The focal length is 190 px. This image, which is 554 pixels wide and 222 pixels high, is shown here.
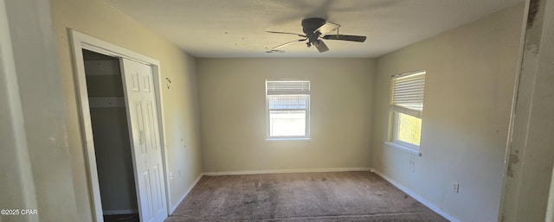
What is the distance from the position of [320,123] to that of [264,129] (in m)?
1.12

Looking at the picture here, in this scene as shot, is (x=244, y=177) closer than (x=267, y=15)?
No

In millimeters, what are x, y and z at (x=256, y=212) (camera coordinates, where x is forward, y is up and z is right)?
(2510, -1337, -266)

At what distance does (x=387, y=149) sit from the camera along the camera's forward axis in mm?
3436

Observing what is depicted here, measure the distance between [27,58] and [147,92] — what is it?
6.84 ft

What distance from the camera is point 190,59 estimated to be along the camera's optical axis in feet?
10.7

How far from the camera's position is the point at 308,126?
383 cm

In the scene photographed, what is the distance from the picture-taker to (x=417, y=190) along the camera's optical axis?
9.11 feet

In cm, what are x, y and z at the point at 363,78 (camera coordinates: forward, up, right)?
(371, 64, 168)

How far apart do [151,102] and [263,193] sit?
2.03 m

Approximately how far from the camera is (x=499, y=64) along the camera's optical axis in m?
1.75

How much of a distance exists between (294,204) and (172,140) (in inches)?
75.5

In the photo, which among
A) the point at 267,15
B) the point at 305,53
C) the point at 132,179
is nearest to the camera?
the point at 267,15

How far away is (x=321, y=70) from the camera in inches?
145

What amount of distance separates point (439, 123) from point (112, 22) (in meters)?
3.62

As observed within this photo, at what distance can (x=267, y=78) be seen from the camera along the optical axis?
3631mm

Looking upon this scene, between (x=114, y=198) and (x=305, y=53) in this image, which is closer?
(x=114, y=198)

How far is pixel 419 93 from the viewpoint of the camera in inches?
108

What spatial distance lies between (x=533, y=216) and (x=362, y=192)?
2.96m

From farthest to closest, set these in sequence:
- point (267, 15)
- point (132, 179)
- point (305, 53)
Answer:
1. point (305, 53)
2. point (132, 179)
3. point (267, 15)

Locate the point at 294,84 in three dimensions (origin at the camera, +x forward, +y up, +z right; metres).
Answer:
(3.74, 0.52, 0.35)

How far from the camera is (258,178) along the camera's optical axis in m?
3.56

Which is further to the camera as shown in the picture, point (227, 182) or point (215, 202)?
point (227, 182)
